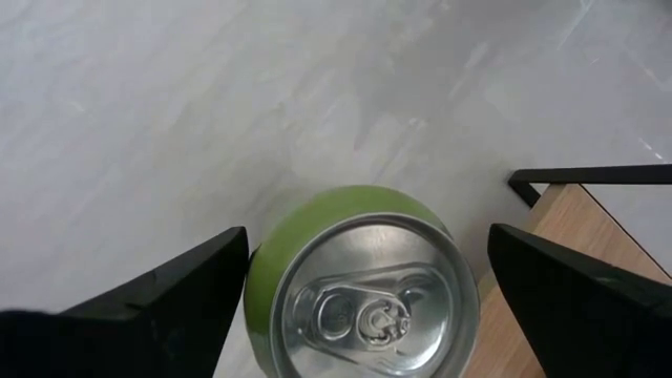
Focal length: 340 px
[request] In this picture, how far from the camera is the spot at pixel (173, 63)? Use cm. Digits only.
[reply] 18.5
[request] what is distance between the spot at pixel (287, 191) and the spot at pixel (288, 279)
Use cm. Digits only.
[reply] 12.2
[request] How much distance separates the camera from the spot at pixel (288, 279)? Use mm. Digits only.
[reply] 83
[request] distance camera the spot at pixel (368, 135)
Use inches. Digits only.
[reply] 8.3
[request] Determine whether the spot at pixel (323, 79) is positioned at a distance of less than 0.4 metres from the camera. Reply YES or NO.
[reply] YES
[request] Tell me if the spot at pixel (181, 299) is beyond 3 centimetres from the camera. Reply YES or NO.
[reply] YES
